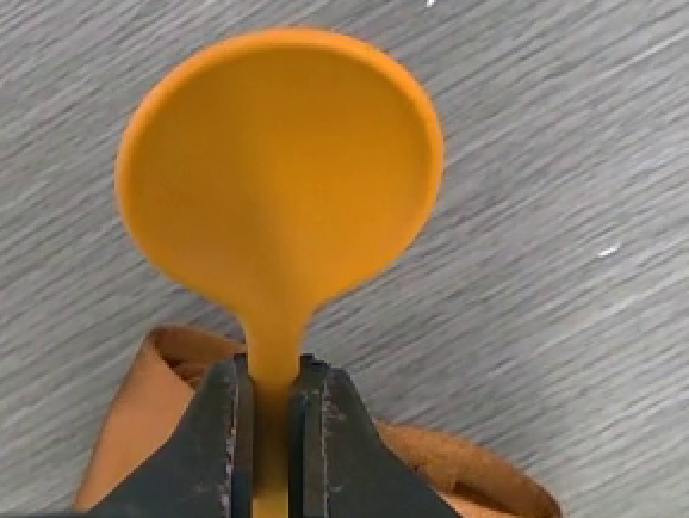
1. Report the depth value at pixel [601, 134].
19.7 cm
2. Give me the depth of pixel [499, 356].
20.1 cm
3. Can you tell if pixel [497, 330] is more than 40 cm away from the camera?
No
